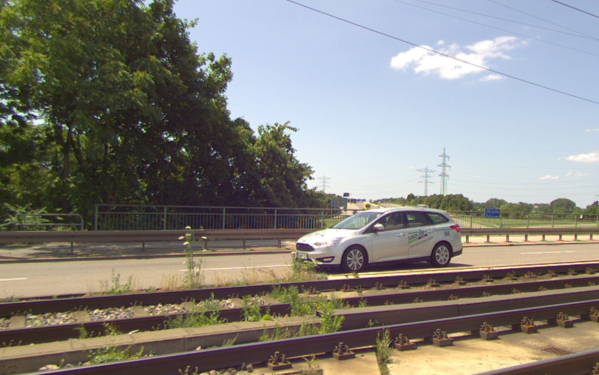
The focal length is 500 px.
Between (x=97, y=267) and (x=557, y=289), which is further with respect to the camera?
(x=97, y=267)

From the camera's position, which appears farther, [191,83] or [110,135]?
[191,83]

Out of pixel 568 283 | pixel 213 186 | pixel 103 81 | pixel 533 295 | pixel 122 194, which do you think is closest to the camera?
pixel 533 295

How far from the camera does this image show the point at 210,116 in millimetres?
21291

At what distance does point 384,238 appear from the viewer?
1154 centimetres

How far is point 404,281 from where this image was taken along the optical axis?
29.3ft

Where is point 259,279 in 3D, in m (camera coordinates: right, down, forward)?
(-0.67, 1.52, 8.58)

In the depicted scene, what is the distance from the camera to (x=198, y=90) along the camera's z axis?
74.5ft

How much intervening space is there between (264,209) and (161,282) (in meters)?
15.4

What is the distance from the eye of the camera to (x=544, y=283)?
28.4 feet

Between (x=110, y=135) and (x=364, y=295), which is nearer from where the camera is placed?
(x=364, y=295)

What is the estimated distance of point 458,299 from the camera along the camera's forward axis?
662 centimetres

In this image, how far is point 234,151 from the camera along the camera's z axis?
24856mm

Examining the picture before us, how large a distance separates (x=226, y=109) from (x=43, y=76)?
1014 cm

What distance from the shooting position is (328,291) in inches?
317

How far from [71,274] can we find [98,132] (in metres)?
7.70

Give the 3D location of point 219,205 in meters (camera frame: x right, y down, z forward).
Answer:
(-3.97, 0.90, 25.13)

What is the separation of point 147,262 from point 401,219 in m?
6.65

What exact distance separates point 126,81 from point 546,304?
50.9ft

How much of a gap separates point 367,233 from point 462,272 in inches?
99.7

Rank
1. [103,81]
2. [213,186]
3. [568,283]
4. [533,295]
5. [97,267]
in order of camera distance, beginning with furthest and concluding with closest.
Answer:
[213,186]
[103,81]
[97,267]
[568,283]
[533,295]

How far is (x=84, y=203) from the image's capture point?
67.0 feet

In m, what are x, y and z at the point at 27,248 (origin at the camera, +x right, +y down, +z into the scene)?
(-8.00, 1.73, 15.05)
